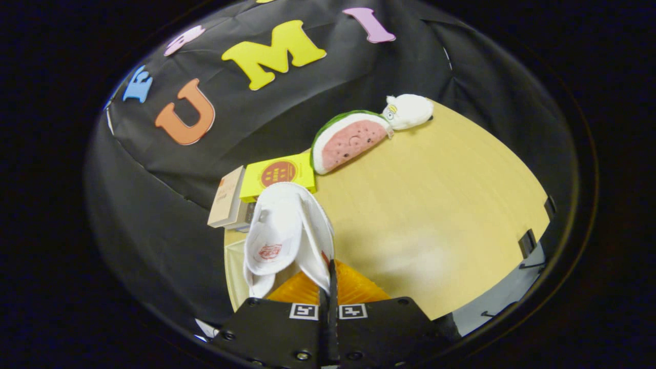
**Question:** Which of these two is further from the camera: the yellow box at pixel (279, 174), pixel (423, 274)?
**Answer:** Probably the yellow box at pixel (279, 174).

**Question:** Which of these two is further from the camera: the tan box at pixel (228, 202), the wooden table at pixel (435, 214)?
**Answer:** Probably the tan box.

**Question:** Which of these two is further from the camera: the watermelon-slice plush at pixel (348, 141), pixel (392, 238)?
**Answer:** Probably the watermelon-slice plush at pixel (348, 141).

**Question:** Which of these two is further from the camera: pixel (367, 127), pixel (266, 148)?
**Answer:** Probably pixel (266, 148).

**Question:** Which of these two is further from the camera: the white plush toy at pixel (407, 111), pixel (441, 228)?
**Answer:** Probably the white plush toy at pixel (407, 111).

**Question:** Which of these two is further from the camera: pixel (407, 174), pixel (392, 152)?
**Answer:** Probably pixel (392, 152).

